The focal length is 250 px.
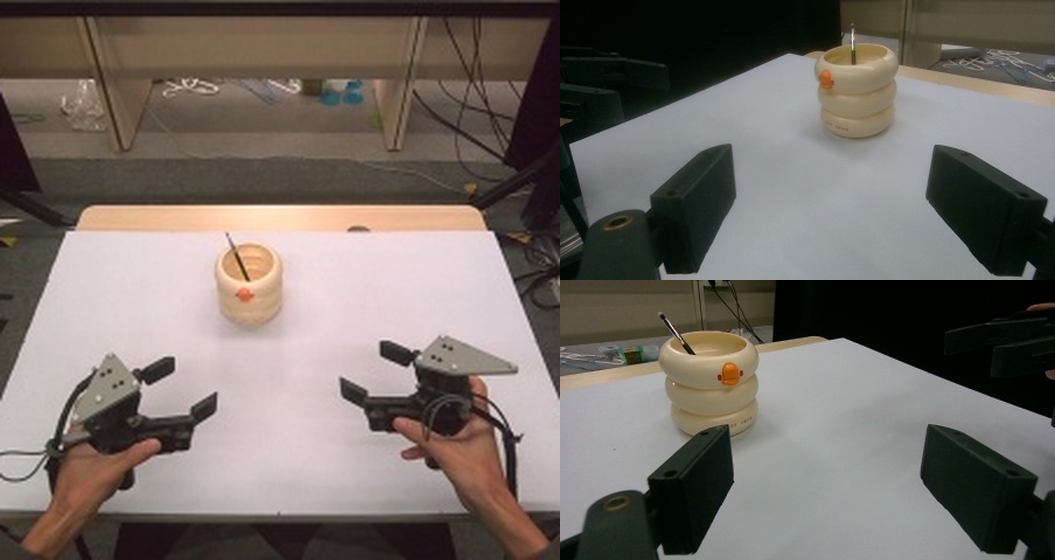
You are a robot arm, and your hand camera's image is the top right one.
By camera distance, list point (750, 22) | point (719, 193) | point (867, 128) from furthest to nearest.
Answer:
1. point (750, 22)
2. point (867, 128)
3. point (719, 193)

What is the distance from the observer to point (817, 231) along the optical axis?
235 millimetres

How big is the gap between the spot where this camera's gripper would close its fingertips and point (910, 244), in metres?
0.15

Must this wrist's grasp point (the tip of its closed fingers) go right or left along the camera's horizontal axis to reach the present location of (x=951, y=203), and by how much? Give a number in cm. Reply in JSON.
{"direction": "right", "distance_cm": 4.1}

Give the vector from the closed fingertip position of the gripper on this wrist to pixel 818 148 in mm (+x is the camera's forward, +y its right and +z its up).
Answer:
(223, 7, -5)

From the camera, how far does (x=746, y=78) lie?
0.57 metres

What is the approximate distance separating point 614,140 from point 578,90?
1.010 ft

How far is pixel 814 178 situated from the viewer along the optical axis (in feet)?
0.95

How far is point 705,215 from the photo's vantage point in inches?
2.87

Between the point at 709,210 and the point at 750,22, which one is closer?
the point at 709,210

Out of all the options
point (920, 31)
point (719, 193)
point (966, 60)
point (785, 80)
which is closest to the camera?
point (719, 193)

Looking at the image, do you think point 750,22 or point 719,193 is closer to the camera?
point 719,193

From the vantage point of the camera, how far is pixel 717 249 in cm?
23.5

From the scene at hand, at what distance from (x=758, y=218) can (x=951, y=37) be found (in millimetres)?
1767

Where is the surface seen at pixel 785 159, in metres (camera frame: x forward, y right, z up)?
(0.327, -0.028, -0.025)

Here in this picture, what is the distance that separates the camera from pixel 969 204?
0.08 metres

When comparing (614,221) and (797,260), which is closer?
(614,221)

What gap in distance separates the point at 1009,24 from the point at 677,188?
5.931ft

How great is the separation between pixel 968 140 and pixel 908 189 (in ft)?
0.38

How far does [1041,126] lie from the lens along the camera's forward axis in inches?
12.24

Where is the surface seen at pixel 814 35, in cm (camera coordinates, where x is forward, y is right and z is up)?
(134.7, 3.7, 55.5)

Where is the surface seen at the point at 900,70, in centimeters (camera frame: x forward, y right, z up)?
(55.2, 20.4, 15.2)

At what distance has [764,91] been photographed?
504mm

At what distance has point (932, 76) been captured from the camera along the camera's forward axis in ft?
1.66

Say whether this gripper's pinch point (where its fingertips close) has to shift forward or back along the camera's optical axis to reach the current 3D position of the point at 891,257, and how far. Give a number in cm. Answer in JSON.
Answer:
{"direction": "forward", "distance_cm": 9.5}

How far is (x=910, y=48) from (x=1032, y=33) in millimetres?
668

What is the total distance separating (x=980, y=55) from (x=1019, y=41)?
38.07 inches
